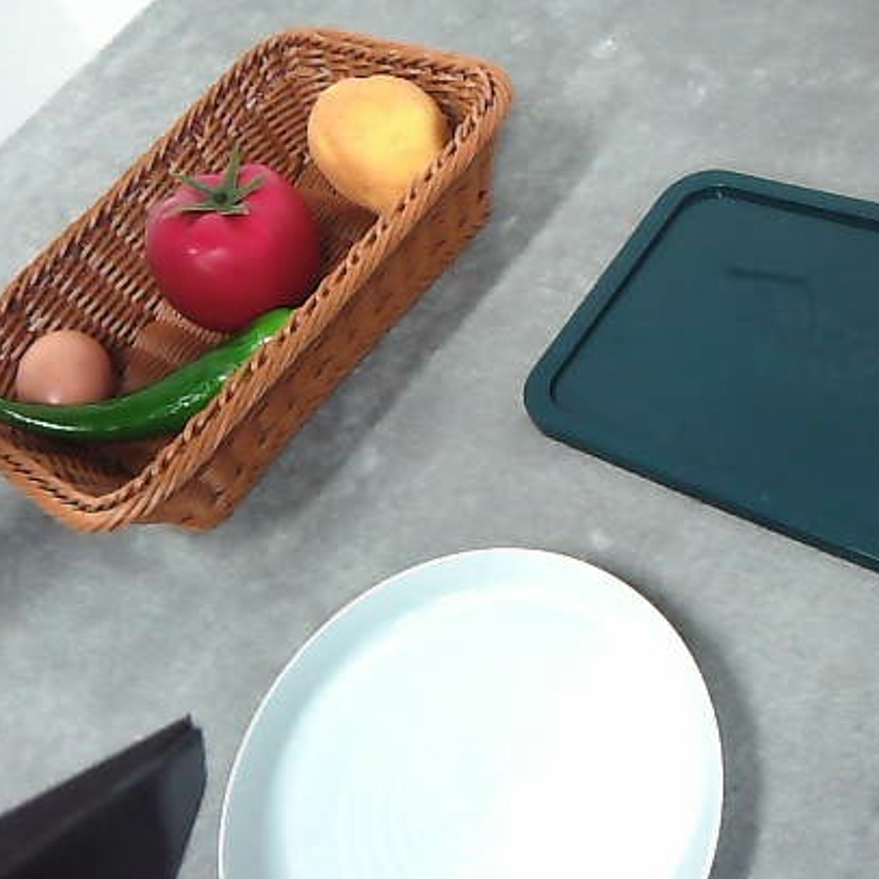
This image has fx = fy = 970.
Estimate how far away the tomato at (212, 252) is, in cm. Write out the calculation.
Actual span ≈ 7.9 cm
Edge pixels: (157, 278), (308, 209)
Apparent span = √((308 - 157)² + (278 - 209)²) = 166 px
Depth = focal length · actual span / apparent span = 970 · 7.9 / 166 = 46.2 cm
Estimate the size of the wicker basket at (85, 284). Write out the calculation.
Actual span ≈ 28.8 cm
Edge pixels: (30, 497), (423, 50)
Apparent span = √((423 - 30)² + (497 - 50)²) = 595 px
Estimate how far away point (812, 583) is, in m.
0.359
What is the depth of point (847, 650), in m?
0.343
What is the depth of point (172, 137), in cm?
53.7
